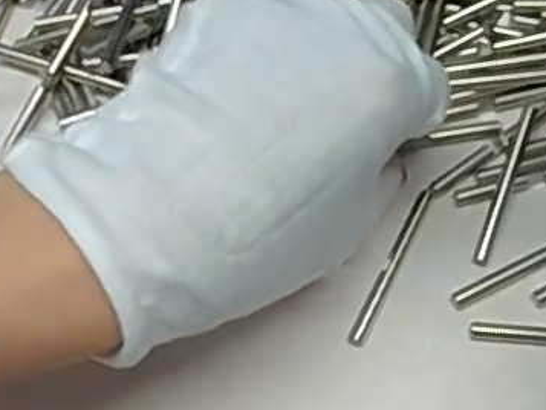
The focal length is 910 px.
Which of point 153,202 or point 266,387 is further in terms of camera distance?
point 266,387

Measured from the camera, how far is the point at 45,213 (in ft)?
0.669

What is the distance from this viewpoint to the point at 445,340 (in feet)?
0.887

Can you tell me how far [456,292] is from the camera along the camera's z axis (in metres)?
0.275

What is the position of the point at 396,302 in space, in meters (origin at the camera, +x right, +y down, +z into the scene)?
(0.038, 0.030, 0.276)

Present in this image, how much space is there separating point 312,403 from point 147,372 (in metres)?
0.049

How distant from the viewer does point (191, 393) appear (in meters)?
0.270

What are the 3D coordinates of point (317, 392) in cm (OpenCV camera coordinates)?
(1.3, 5.5, 26.9)

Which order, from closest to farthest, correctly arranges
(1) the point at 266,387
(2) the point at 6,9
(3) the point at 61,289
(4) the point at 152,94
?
(3) the point at 61,289 < (4) the point at 152,94 < (1) the point at 266,387 < (2) the point at 6,9

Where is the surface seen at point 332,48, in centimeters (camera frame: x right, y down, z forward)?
(1.5, -3.8, 22.0)

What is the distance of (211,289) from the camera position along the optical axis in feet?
0.687

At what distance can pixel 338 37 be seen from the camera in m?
0.222

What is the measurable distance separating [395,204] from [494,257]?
3.5cm

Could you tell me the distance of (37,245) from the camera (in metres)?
0.200

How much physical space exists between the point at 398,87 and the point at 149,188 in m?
0.066

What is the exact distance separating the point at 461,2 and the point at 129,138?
14.4cm

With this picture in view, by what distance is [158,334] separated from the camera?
21.1cm

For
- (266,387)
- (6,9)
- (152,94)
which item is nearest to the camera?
(152,94)

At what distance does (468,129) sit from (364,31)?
83 millimetres

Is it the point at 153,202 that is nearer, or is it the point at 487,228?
the point at 153,202

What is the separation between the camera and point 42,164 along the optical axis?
0.207m

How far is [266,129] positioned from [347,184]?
2.6 cm

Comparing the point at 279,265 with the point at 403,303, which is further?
the point at 403,303
